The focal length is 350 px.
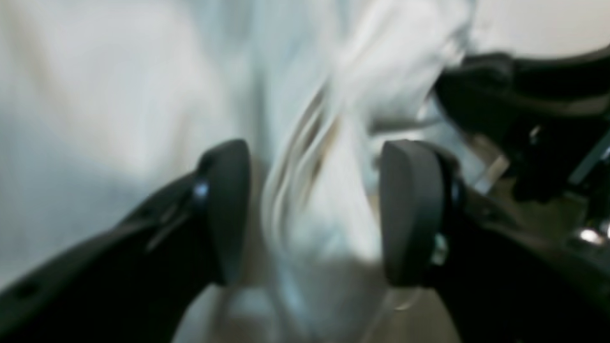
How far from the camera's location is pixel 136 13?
0.120m

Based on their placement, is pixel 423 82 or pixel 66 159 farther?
pixel 423 82

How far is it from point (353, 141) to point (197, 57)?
2.71 inches

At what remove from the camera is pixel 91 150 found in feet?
0.376

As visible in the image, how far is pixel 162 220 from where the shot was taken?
0.253 ft

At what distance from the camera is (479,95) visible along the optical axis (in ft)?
0.568

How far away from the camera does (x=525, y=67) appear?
0.169 meters

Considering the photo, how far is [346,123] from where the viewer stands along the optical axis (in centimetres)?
14.7

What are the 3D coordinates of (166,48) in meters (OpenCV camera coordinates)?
(-0.048, -0.043, 0.125)

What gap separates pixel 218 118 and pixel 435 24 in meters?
0.125

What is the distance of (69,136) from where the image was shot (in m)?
0.112

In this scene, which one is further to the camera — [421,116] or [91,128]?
[421,116]

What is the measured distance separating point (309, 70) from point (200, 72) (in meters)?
0.042

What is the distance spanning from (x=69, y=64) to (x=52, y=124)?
1.9cm

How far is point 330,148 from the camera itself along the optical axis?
14.2 centimetres

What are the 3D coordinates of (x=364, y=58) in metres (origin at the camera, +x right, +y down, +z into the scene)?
(0.026, -0.050, 0.156)

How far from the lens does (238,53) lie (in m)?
0.135

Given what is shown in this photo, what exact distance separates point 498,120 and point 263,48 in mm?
122

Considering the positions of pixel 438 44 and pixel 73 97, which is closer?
pixel 73 97

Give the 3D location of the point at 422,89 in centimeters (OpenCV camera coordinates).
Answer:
(6.0, -4.2, 17.6)
